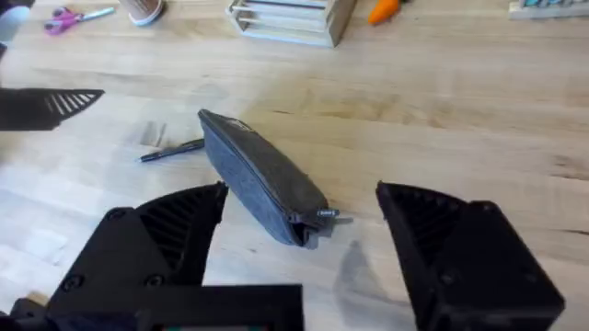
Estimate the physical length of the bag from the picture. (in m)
0.231 metres
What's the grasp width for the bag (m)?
0.087 metres
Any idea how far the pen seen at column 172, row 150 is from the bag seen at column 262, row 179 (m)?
0.244 metres
